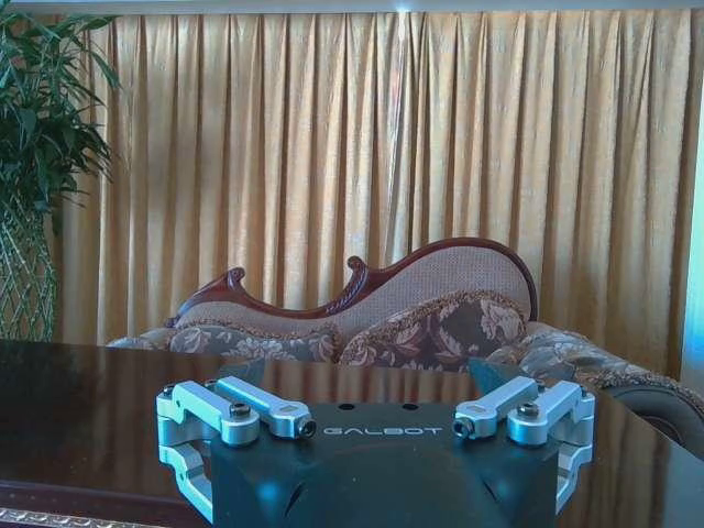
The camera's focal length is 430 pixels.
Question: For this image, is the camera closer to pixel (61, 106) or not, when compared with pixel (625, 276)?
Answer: yes

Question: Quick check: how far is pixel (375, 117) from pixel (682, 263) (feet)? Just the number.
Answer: 6.1

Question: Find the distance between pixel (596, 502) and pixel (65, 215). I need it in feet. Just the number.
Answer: 10.0

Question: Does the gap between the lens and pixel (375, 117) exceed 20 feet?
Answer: no

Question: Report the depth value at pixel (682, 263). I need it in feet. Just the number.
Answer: 7.6

